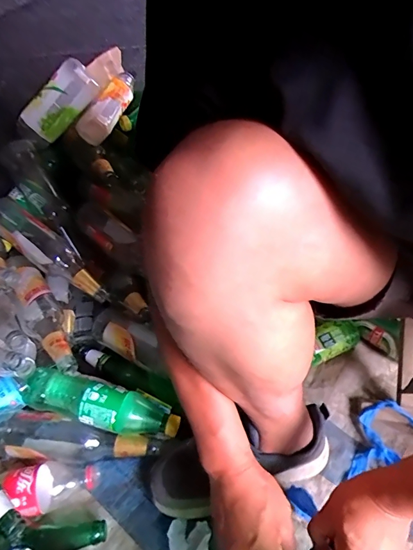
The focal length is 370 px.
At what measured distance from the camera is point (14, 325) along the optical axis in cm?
59.5

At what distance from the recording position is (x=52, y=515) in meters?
0.52

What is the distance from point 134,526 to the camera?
51.7cm

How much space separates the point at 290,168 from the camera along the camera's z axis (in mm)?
212

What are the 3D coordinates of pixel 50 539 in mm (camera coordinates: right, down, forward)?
(-200, 340, 479)

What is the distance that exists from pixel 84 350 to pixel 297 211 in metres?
0.58

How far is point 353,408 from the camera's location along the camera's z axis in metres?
0.65

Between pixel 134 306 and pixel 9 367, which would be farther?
pixel 134 306

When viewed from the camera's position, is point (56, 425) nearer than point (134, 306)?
Yes

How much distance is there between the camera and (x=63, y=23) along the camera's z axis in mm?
738

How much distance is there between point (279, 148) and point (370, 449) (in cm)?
55.6

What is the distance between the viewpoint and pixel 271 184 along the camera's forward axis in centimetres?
21.0

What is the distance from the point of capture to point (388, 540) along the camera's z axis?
37.4cm

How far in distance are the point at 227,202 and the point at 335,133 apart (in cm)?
6.8

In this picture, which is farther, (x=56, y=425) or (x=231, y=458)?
(x=56, y=425)

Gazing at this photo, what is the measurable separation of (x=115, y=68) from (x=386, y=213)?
79.8cm

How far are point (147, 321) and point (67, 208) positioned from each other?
0.28 m

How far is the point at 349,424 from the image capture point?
24.98 inches

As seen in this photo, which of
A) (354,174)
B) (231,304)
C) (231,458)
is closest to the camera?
(354,174)

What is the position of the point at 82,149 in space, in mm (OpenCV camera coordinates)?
(-246, -248, 739)

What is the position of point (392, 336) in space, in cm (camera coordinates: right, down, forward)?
(34.6, 11.4, 69.2)

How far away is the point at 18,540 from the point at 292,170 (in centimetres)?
54.3

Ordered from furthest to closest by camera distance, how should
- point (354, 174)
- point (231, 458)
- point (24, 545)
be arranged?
point (24, 545)
point (231, 458)
point (354, 174)
